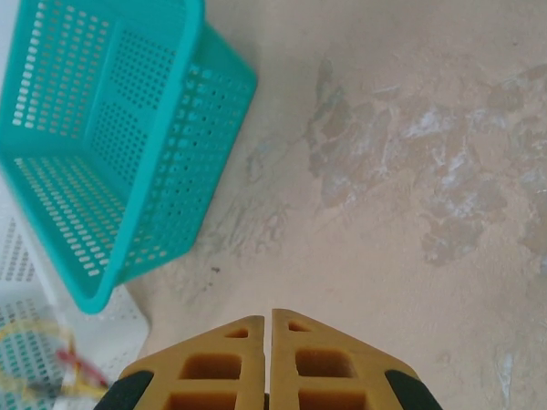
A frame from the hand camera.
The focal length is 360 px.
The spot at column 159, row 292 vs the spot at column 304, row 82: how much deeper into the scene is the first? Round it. 11 centimetres.
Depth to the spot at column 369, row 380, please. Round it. 6 centimetres.
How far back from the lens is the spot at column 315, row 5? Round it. 29 centimetres.
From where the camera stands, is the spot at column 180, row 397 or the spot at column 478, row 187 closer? The spot at column 180, row 397.
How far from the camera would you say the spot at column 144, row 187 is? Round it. 24 centimetres.
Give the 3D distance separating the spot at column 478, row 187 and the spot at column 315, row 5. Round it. 19 centimetres.
